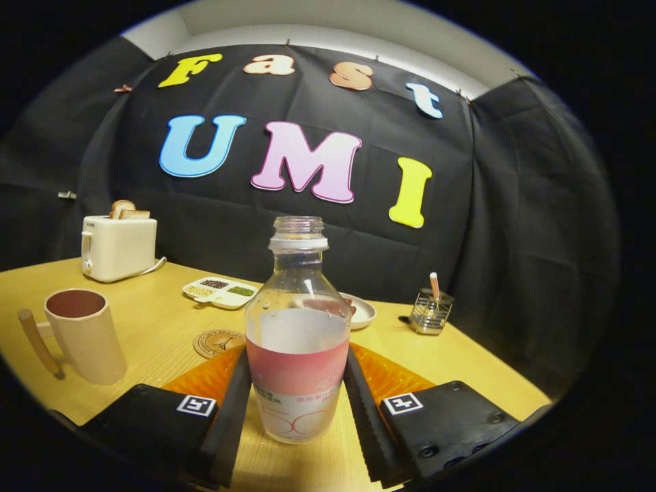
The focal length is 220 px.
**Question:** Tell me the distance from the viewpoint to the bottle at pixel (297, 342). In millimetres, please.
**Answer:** It's 94 millimetres away.

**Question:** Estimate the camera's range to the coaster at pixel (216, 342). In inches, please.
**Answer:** The depth is 9.3 inches.

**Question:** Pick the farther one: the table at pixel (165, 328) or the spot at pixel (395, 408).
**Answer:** The table at pixel (165, 328) lies farther out.

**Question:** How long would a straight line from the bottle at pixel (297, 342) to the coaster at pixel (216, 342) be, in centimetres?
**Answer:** Roughly 21.2 centimetres.

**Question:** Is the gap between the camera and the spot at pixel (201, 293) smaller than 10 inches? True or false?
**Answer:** False.

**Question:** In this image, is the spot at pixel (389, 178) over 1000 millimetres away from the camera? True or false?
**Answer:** False.

